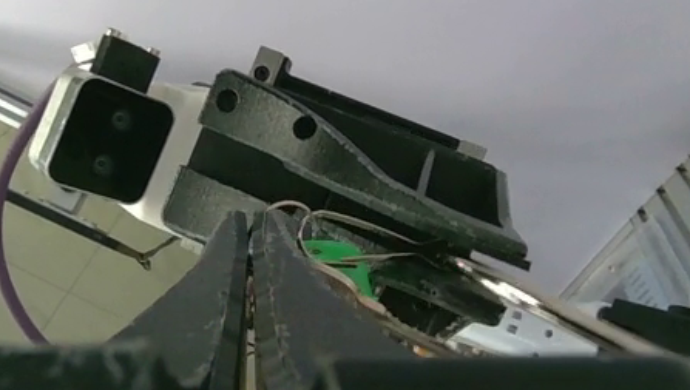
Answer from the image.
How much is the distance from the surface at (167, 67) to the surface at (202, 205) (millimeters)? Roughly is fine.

From the surface at (167, 67) to the surface at (202, 205) it is 532 millimetres.

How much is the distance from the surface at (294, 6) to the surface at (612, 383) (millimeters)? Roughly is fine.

From the surface at (294, 6) to the surface at (612, 383) it is 651 millimetres.

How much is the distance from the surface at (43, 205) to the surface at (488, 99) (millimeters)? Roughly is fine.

From the surface at (43, 205) to the surface at (488, 99) it is 469 millimetres.

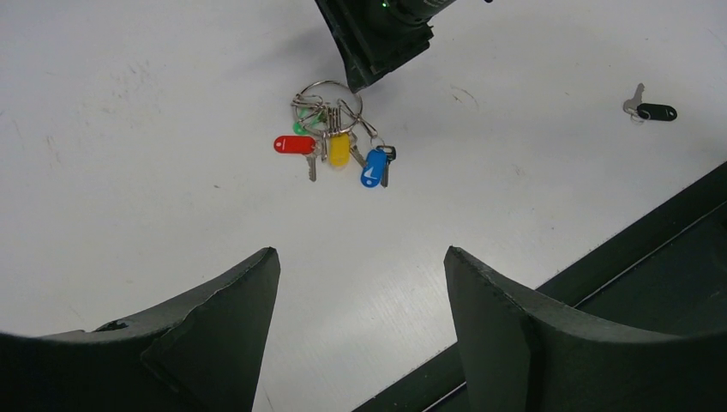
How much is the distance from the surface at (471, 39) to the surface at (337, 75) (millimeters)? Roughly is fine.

From the surface at (471, 39) to the surface at (337, 75) it is 187 millimetres.

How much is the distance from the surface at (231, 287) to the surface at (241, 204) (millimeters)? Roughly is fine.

From the surface at (231, 287) to the surface at (241, 204) it is 330 millimetres.

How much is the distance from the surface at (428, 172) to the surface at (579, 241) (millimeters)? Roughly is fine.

From the surface at (428, 172) to the surface at (579, 241) it is 180 millimetres.

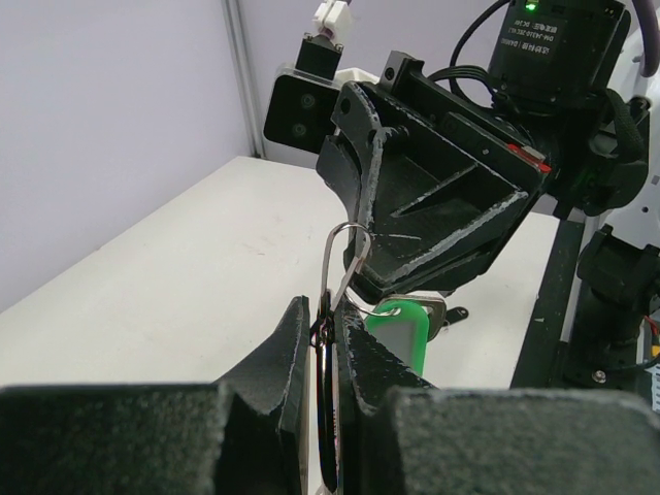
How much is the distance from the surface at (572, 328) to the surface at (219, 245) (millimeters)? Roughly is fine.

From the surface at (572, 328) to the surface at (219, 245) it is 547 millimetres.

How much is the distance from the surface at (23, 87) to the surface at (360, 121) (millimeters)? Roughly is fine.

From the surface at (23, 87) to the surface at (360, 121) it is 635 millimetres.

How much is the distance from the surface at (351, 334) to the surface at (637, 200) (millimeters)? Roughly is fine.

From the surface at (351, 334) to the surface at (637, 200) it is 442 millimetres.

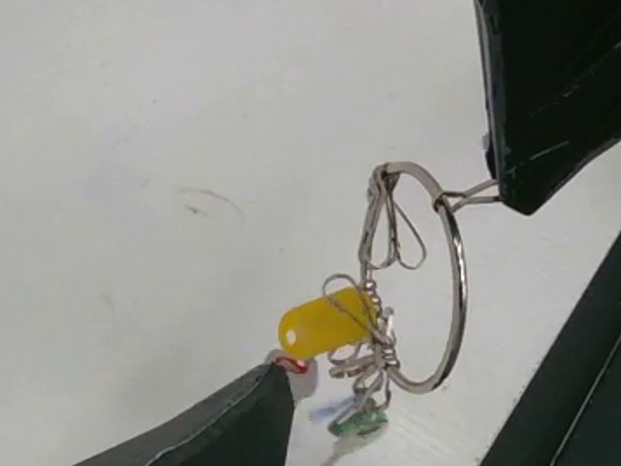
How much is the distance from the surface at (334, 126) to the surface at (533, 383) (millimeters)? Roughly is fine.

From the surface at (334, 126) to the surface at (533, 383) it is 229 millimetres.

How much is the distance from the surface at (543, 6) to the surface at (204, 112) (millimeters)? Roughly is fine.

From the surface at (543, 6) to the surface at (204, 112) it is 382 millimetres.

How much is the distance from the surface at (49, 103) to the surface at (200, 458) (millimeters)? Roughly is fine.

From the surface at (49, 103) to the surface at (200, 458) it is 476 millimetres.

